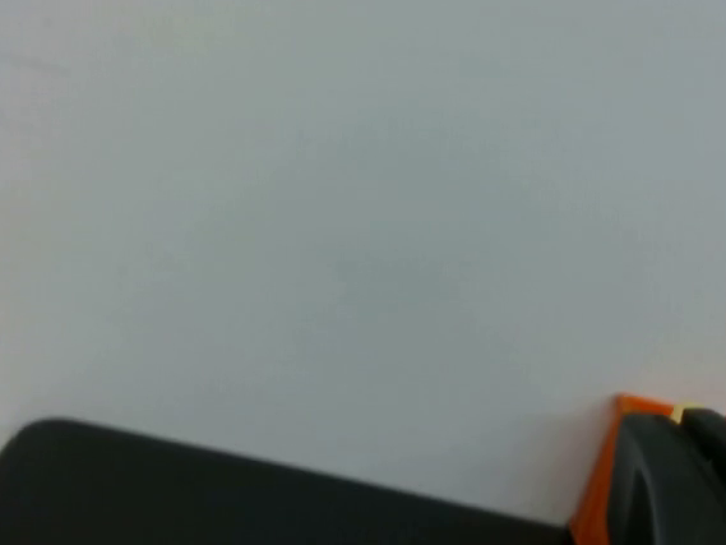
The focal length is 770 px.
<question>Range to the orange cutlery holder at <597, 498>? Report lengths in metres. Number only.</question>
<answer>0.639</answer>
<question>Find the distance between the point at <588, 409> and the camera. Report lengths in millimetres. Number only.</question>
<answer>636</answer>
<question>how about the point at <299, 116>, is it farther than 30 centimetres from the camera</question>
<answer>yes</answer>
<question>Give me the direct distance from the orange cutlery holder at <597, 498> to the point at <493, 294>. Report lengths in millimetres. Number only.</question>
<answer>196</answer>
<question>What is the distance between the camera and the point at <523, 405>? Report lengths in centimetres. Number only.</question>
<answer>63.4</answer>
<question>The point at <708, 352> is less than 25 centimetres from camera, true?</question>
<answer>no</answer>
